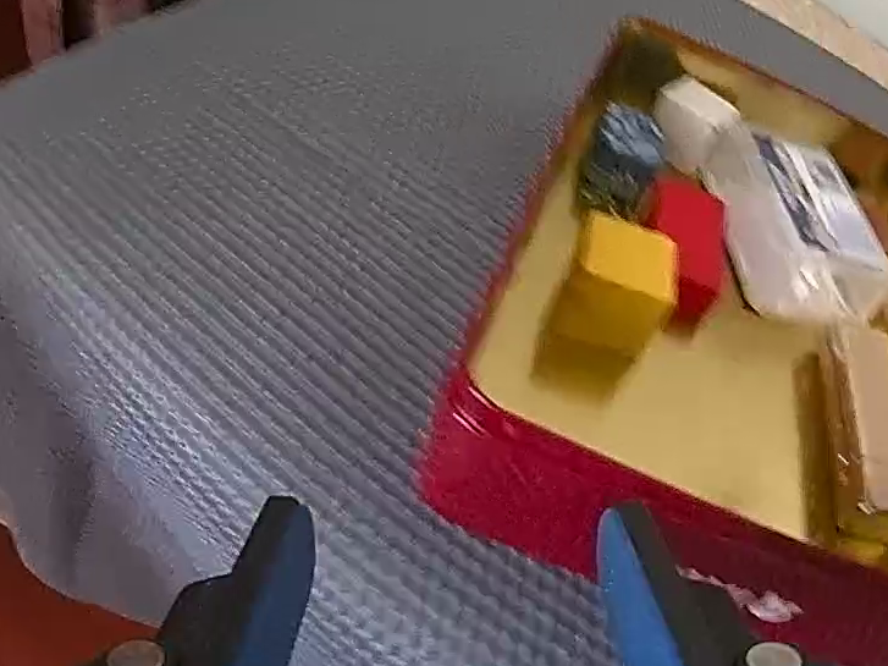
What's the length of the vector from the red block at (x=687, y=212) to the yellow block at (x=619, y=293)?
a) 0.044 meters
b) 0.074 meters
b
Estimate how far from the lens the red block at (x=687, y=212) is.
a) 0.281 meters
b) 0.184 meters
a
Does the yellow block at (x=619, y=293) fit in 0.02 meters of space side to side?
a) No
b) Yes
a
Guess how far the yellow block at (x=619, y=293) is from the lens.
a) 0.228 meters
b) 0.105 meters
a
